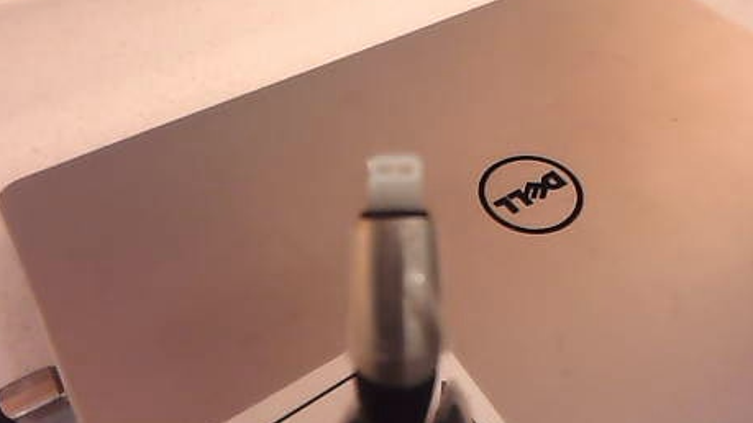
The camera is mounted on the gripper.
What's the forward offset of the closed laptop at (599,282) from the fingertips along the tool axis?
13.2 centimetres
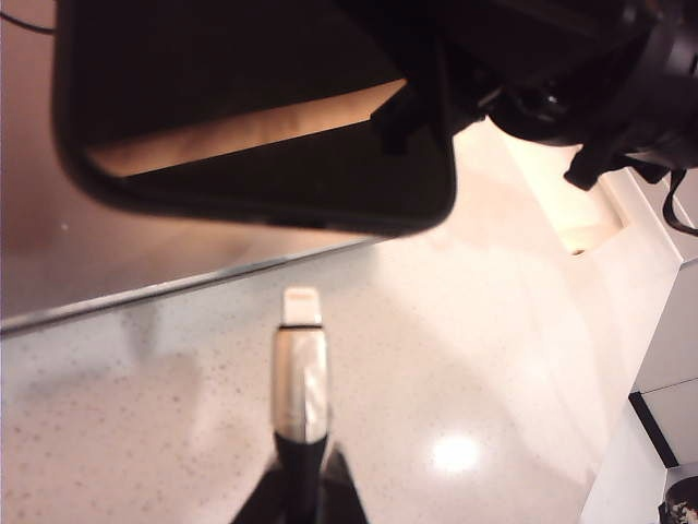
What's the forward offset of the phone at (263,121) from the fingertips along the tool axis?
3.2 centimetres
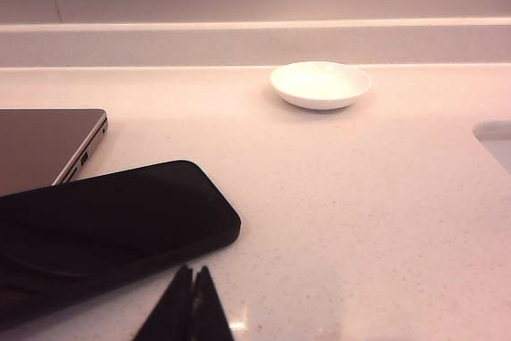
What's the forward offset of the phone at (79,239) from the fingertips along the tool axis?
9.3 centimetres
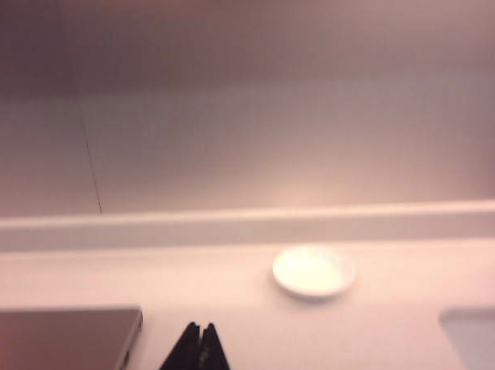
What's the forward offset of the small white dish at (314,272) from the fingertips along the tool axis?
30.5 centimetres
